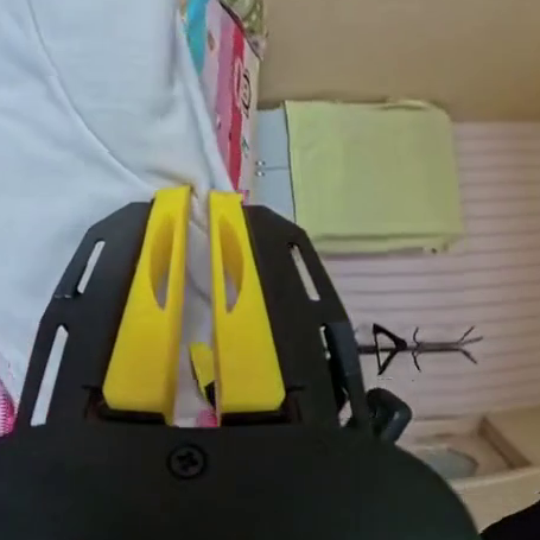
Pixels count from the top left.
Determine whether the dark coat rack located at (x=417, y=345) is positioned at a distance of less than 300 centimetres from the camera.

yes

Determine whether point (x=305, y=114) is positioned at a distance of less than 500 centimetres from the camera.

yes

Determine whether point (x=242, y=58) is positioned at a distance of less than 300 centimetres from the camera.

yes

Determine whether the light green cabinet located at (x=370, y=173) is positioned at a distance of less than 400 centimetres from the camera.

yes

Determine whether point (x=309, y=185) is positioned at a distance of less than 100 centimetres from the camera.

no

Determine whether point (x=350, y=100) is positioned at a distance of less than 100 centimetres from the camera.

no

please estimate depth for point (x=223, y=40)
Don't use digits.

ninety-two centimetres

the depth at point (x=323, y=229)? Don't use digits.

two hundred ten centimetres

